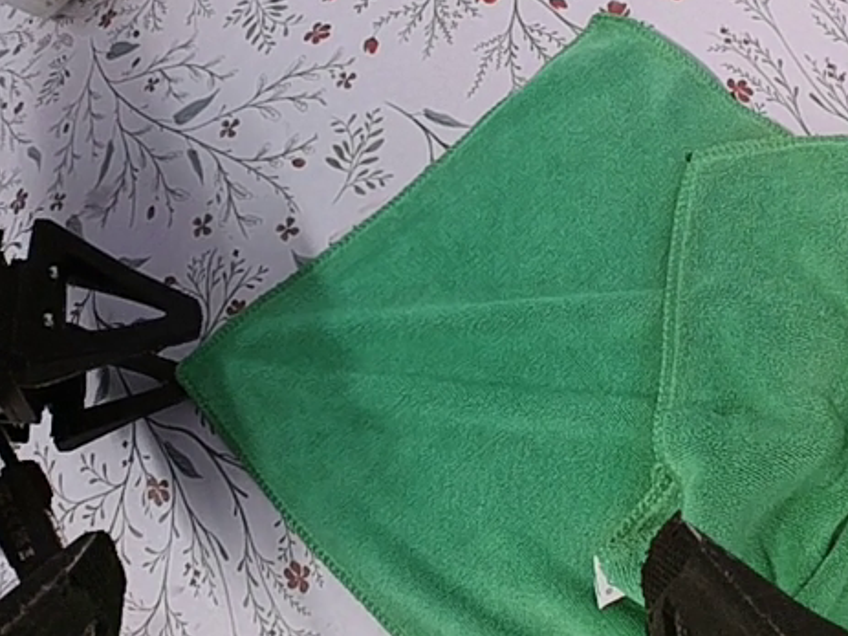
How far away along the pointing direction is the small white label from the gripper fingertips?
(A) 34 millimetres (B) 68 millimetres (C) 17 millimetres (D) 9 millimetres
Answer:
B
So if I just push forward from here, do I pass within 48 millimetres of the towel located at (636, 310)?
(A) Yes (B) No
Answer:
B
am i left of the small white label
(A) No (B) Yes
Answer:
B
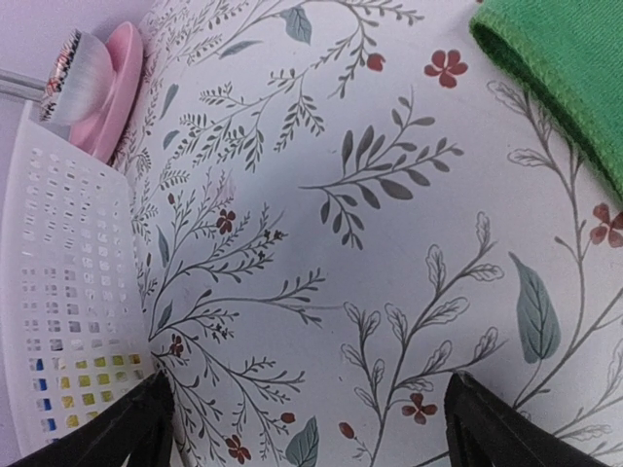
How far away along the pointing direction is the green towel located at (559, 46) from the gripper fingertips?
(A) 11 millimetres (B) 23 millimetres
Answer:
B
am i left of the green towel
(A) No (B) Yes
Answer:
B
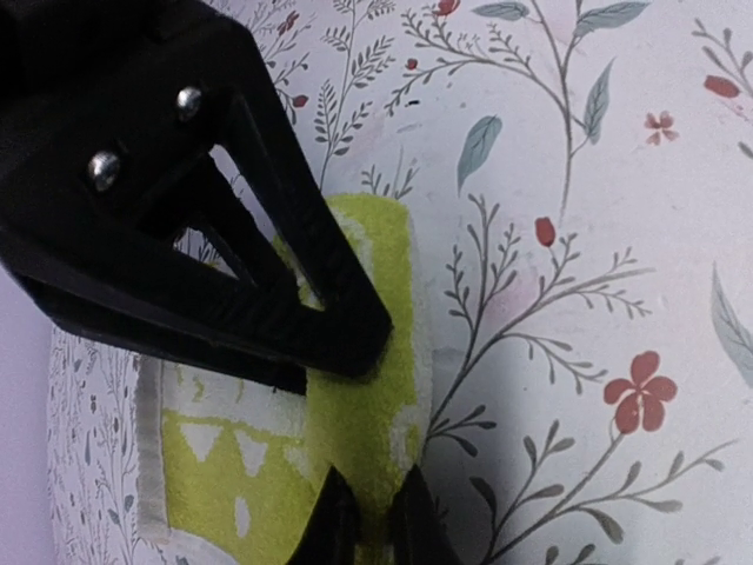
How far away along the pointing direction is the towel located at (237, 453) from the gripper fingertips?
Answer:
24 millimetres.
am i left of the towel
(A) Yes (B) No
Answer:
B
